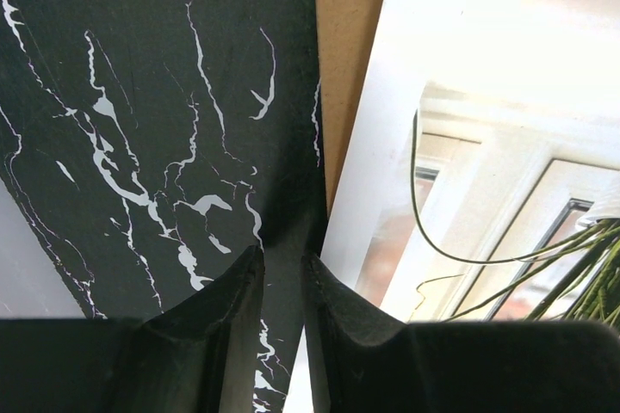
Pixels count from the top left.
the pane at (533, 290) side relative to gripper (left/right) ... right
